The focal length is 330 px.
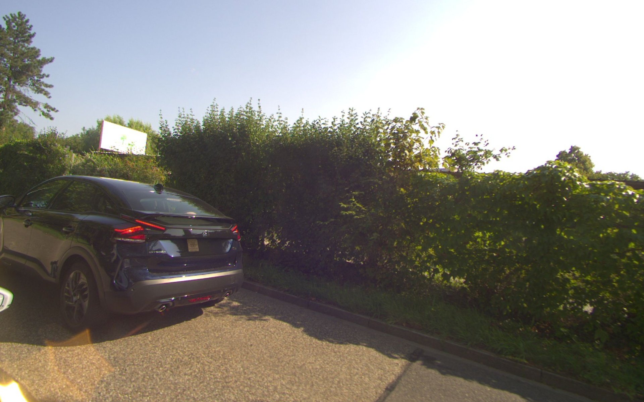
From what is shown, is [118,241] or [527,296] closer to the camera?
[118,241]

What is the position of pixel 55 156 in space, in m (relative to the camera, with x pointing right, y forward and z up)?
(-10.50, 12.96, 2.01)

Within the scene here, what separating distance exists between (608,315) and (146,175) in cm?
1098

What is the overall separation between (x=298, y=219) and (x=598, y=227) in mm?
4623

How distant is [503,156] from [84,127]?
2388 inches

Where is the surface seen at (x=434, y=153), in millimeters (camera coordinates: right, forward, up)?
(1900, 5668, 923)

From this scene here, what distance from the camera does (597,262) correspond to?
13.7ft

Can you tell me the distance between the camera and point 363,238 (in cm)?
588

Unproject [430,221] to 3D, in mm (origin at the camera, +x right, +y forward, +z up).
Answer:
(1707, 5282, -182)

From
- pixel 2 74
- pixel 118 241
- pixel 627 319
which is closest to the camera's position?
pixel 118 241

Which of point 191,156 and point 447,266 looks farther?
point 191,156

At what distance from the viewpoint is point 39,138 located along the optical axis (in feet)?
43.7

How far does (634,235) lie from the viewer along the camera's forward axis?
13.3 feet

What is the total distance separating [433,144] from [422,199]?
99 cm

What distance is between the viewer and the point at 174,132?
8.75 metres

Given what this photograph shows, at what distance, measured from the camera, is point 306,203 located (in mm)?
6330

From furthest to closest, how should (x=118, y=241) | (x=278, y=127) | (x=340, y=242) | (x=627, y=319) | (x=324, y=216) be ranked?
(x=278, y=127)
(x=340, y=242)
(x=324, y=216)
(x=627, y=319)
(x=118, y=241)

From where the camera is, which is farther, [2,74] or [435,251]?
[2,74]

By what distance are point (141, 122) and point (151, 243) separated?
5409 cm

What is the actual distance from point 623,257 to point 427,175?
278 centimetres

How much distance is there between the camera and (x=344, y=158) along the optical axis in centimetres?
596

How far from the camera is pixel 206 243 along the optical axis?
3274mm

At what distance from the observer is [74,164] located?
37.8ft
